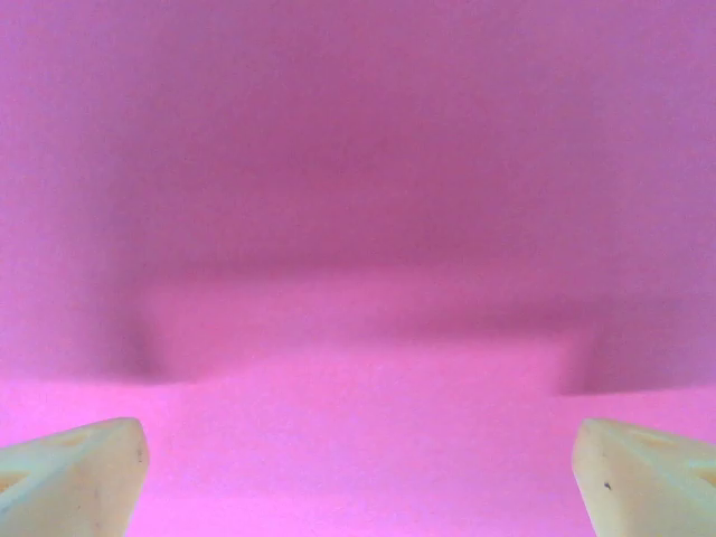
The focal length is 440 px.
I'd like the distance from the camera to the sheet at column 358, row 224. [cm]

9.0

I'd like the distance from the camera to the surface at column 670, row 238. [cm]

9.0

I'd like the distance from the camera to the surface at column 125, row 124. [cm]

8.4

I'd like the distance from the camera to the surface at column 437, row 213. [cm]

8.9

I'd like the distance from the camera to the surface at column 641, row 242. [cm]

9.0

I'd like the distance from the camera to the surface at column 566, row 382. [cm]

10.2

